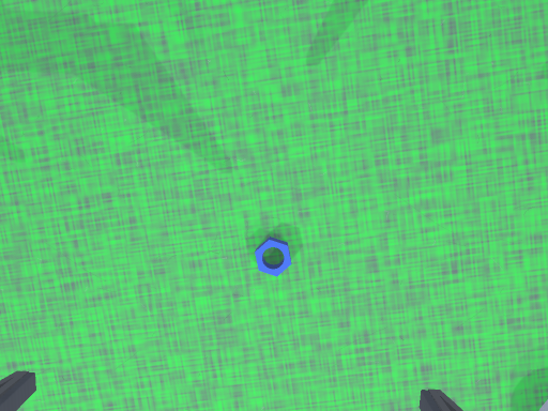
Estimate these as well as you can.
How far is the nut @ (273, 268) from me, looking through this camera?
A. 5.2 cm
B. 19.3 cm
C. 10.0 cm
B.
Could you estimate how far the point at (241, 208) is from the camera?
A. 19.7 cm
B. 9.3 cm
A.
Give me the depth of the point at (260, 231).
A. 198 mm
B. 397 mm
A.
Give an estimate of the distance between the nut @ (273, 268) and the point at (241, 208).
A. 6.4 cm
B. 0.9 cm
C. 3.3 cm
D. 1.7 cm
C.
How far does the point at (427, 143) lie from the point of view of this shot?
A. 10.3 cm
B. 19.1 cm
B.
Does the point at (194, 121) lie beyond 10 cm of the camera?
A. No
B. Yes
B.
